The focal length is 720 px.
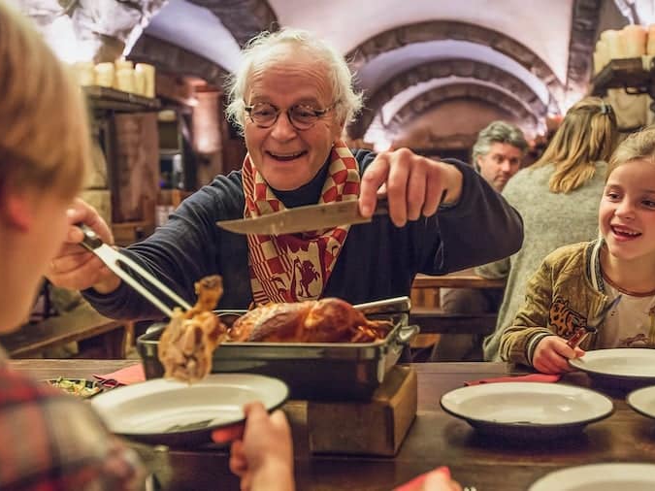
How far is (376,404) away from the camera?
1.16m

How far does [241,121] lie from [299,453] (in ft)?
4.04

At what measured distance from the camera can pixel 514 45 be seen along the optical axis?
9.97 meters

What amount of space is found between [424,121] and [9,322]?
634 inches

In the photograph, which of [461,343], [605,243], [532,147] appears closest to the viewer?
[605,243]

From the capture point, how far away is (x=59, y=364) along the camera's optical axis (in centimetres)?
190

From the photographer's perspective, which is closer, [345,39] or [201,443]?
[201,443]

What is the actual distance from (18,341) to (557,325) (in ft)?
8.69

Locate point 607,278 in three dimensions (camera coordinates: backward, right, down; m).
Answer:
(-2.18, 0.85, 0.10)

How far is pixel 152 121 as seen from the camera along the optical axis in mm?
7606

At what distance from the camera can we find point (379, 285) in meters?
2.13

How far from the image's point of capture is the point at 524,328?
1.89 metres

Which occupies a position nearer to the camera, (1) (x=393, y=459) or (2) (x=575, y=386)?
(1) (x=393, y=459)

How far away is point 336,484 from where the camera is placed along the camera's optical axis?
108cm

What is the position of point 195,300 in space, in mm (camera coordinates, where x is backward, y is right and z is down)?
(-2207, -404, 168)

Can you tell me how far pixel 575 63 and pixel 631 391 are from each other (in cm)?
772

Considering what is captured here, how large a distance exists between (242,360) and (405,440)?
329mm

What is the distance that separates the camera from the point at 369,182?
1.31 metres

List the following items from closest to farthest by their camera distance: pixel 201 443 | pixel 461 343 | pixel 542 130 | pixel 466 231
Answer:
1. pixel 201 443
2. pixel 466 231
3. pixel 461 343
4. pixel 542 130

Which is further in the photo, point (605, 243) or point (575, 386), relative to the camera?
point (605, 243)

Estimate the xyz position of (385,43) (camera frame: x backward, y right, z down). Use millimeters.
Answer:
(-10274, 832, -2889)

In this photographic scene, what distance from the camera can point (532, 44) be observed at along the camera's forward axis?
9.72 m

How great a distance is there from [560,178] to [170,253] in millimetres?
1989
